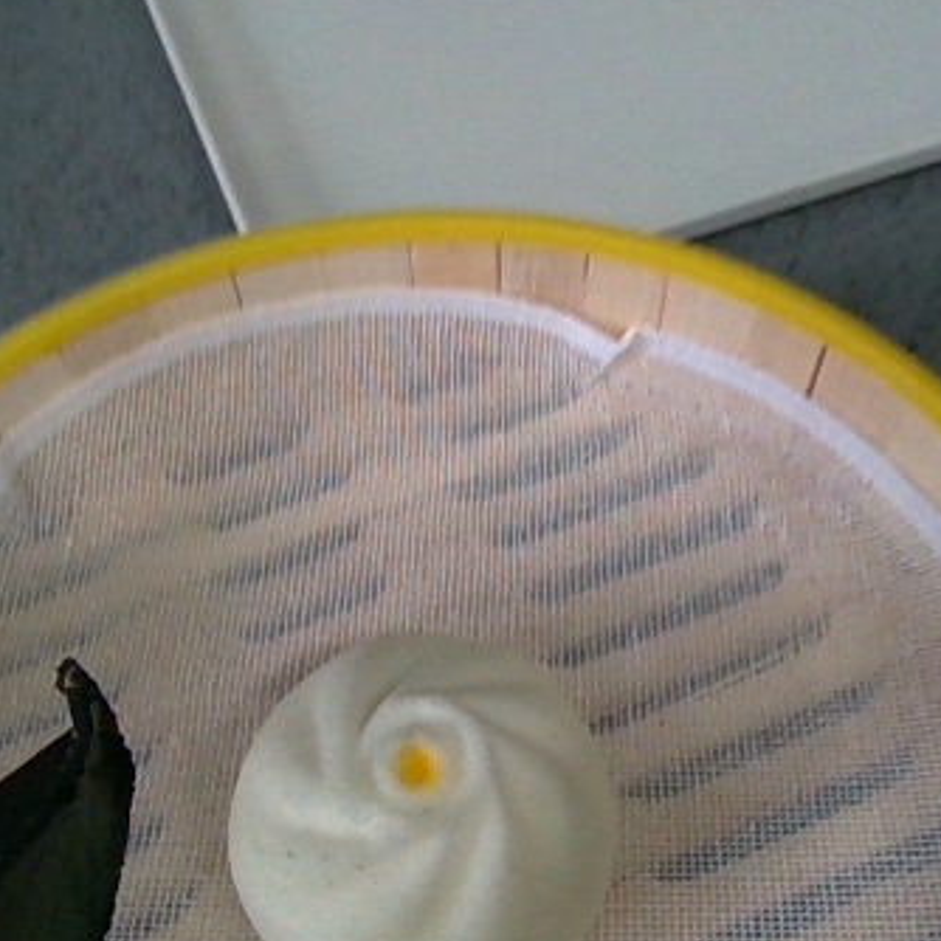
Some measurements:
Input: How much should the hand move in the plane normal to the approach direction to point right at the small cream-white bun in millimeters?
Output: Shift 17 mm to the left and 39 mm down.
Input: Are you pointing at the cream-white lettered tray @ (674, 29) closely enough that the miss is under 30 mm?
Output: nope
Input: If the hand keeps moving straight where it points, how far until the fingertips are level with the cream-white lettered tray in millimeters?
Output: Approx. 311 mm.
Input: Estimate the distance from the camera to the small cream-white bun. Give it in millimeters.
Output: Depth: 147 mm.
